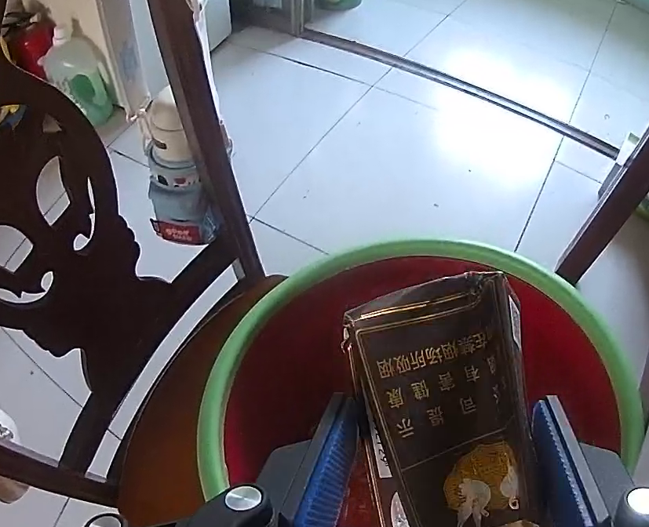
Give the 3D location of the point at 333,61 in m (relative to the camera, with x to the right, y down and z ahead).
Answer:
(0.001, -0.663, 1.501)

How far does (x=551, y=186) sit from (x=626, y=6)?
5.206 ft

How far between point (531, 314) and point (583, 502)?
0.753 ft

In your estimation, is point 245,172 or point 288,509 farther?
point 245,172

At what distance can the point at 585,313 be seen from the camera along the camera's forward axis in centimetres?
25.4

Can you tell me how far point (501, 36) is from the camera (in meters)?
1.598

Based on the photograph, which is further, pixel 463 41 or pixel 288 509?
pixel 463 41

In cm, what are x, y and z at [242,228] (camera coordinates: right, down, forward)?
(-9.2, -3.9, 53.1)

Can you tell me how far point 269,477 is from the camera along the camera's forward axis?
0.288ft

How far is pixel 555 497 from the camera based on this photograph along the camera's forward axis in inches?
3.35

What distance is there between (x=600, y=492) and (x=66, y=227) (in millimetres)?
388

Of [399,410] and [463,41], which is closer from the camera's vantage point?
[399,410]

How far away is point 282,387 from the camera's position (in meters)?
0.320

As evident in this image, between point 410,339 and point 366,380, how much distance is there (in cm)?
1.4

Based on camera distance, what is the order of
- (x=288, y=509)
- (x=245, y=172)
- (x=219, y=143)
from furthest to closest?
1. (x=245, y=172)
2. (x=219, y=143)
3. (x=288, y=509)

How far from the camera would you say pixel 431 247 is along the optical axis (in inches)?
11.82

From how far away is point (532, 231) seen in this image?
3.644 feet

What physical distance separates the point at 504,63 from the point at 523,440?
5.502 feet

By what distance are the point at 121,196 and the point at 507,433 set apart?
129.7 cm

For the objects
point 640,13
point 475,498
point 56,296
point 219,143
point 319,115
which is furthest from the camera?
point 640,13

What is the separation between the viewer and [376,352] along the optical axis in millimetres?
110

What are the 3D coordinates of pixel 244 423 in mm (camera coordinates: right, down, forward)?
(-50, 92, 273)

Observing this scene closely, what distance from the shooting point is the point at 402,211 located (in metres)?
1.157
